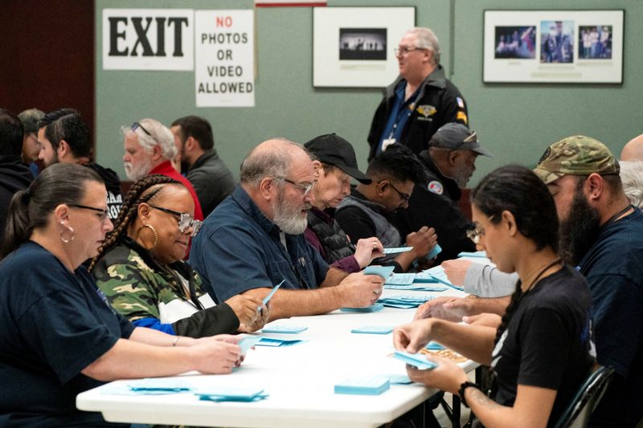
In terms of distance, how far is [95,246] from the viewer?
9.43 feet

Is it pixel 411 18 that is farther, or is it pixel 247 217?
pixel 411 18

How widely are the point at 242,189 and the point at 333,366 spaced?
145 cm

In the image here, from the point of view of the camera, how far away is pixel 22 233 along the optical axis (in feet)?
9.21

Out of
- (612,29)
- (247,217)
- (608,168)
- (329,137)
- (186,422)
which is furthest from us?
(612,29)

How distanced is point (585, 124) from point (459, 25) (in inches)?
54.9

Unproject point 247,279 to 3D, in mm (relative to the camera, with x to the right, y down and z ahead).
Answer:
(-295, 261, 3781)

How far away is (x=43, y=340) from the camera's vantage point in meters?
2.62

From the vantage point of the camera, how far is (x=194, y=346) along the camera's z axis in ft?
9.17

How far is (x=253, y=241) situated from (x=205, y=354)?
1236 mm

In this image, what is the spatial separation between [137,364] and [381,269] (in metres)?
1.48

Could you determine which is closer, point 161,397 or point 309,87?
point 161,397

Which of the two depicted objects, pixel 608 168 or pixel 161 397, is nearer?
pixel 161 397

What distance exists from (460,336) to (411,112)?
4.80 metres

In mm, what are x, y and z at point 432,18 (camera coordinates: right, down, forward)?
(959, -1702, 8273)

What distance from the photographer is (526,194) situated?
99.3 inches

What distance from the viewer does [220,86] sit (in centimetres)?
860

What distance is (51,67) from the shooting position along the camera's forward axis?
9.02 m

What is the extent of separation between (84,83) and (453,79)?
3.47 metres

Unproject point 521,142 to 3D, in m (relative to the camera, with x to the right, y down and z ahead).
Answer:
(1.74, -0.62, 8.32)

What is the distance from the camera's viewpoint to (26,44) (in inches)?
354

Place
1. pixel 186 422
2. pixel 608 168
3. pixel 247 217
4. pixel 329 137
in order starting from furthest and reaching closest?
pixel 329 137
pixel 247 217
pixel 608 168
pixel 186 422

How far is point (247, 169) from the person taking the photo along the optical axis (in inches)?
165
